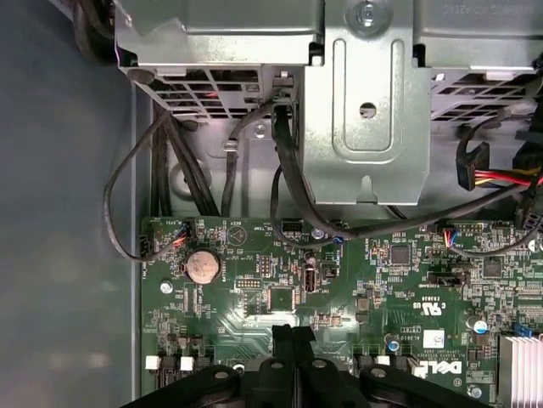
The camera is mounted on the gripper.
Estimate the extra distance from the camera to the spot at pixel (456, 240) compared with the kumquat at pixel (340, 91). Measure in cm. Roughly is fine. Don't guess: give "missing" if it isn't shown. missing
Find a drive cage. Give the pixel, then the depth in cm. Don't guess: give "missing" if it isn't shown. (364, 103), 13 cm
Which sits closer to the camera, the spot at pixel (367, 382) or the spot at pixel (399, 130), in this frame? The spot at pixel (367, 382)
